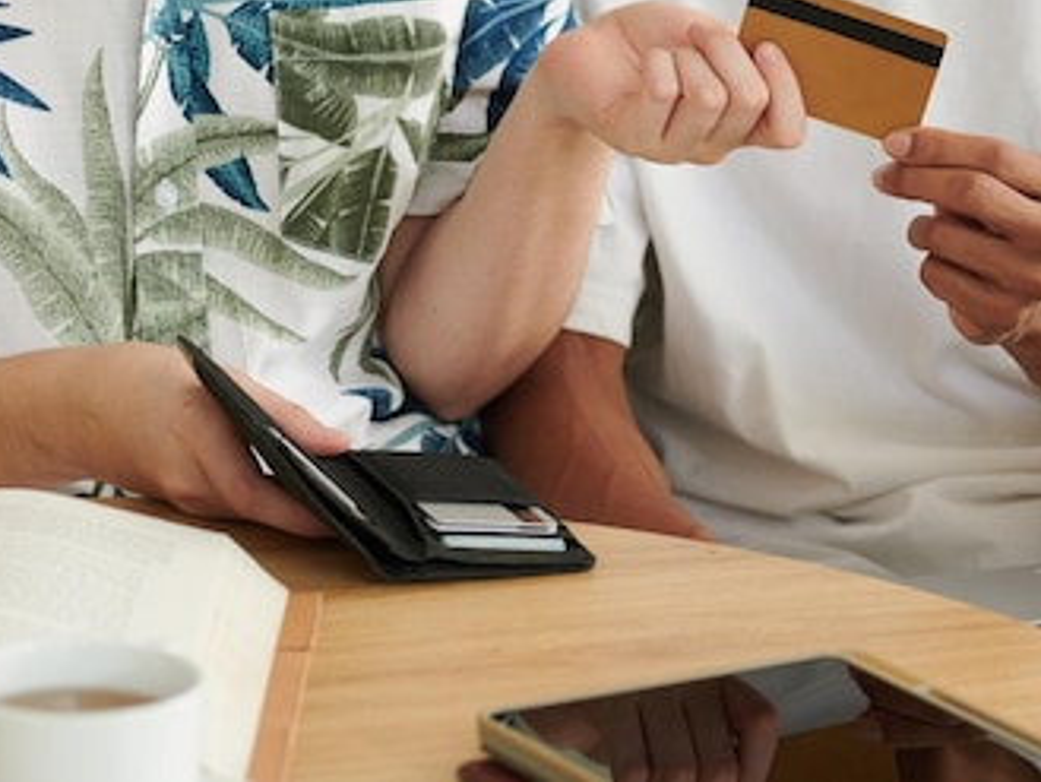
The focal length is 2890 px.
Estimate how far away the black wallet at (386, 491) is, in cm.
129.0
